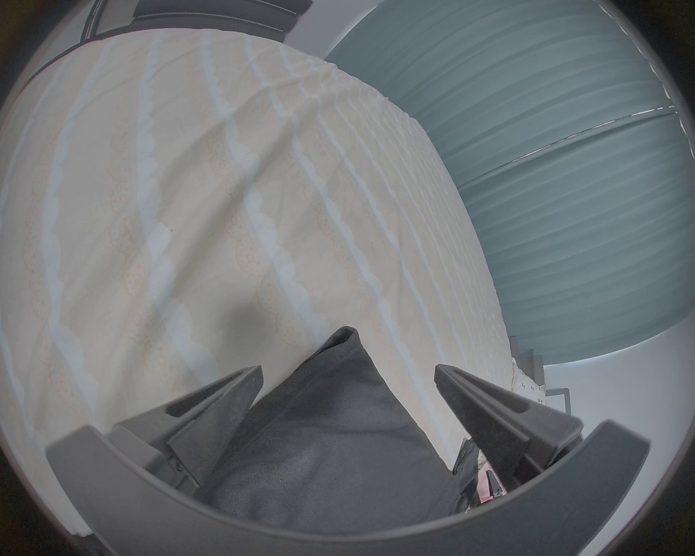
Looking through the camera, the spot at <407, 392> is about 0.188m away.
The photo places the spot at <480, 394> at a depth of 0.054m.
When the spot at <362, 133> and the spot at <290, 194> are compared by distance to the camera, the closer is the spot at <290, 194>.
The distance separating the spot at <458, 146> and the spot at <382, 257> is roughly 1.319m.
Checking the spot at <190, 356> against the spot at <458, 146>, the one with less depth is the spot at <190, 356>.
